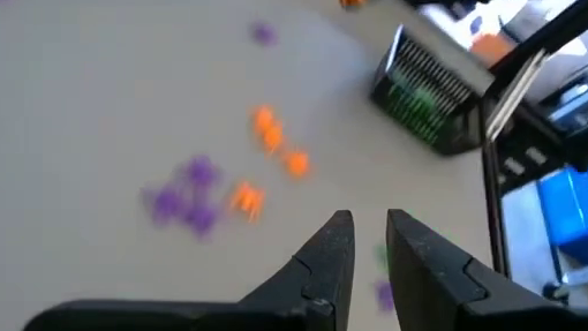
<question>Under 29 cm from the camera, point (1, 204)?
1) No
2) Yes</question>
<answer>2) Yes</answer>
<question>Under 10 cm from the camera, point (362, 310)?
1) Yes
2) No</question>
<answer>2) No</answer>
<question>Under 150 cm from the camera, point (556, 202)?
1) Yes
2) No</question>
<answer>2) No</answer>
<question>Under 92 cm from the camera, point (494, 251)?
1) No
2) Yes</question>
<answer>2) Yes</answer>
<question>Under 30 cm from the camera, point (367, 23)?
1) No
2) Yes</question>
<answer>1) No</answer>
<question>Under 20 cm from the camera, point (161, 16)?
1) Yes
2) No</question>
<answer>2) No</answer>
